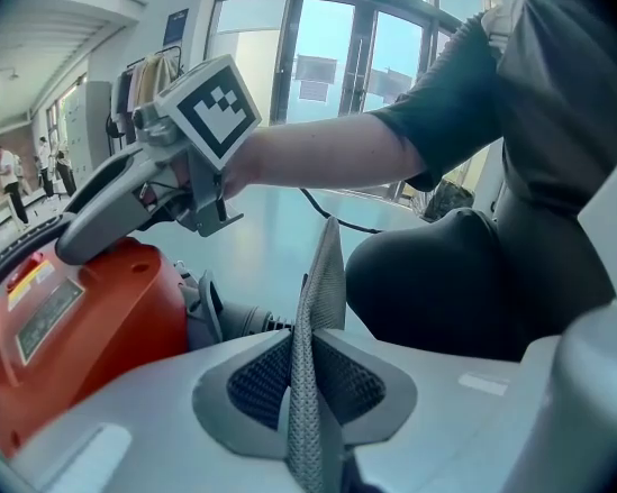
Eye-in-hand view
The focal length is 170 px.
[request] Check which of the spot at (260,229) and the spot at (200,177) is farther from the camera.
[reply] the spot at (260,229)
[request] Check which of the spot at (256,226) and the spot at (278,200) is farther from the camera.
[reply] the spot at (278,200)
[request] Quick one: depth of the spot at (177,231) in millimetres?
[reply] 909 millimetres
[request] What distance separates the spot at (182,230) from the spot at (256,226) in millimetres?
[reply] 491 millimetres
